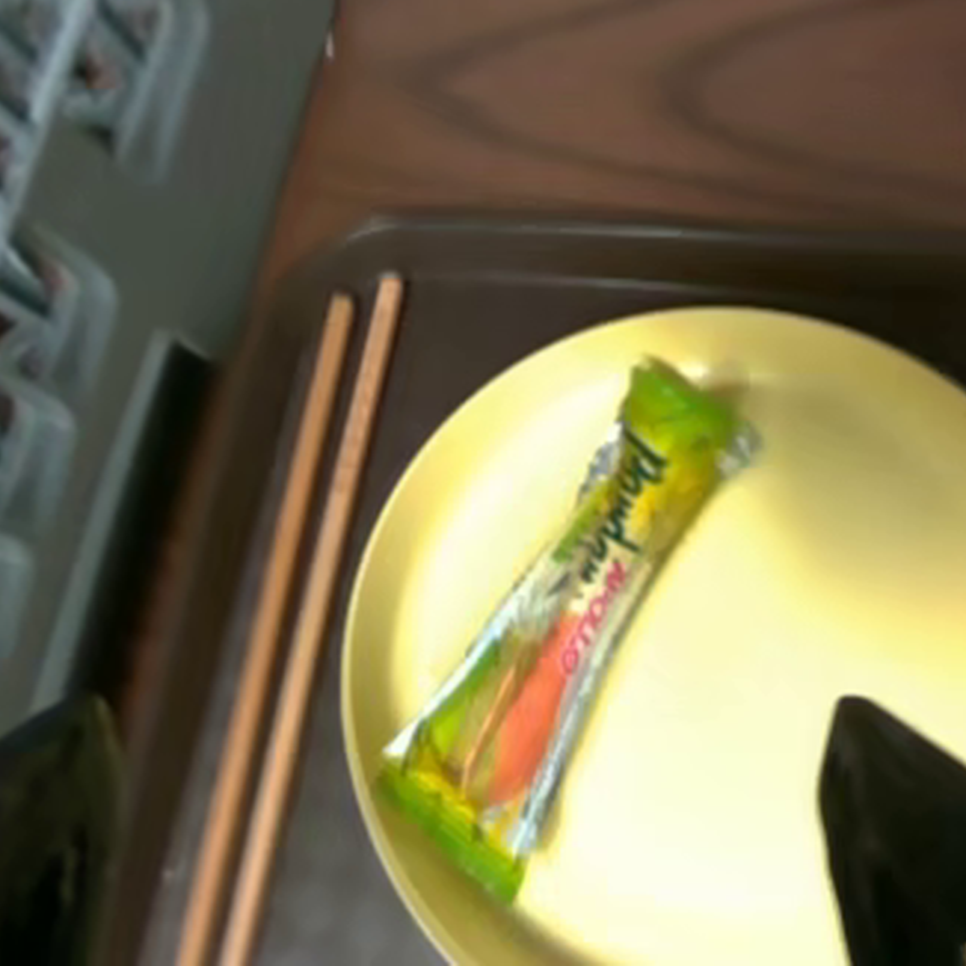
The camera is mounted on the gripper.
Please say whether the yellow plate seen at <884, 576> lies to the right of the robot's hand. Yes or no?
Yes

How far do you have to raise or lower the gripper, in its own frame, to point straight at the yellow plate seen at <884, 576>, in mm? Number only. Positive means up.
-64

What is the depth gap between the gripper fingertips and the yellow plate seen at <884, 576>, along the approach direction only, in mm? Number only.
134

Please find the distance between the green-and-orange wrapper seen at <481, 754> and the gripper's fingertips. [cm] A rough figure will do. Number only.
16

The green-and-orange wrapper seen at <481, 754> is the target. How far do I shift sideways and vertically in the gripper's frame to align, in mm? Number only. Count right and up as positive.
(6, -108)

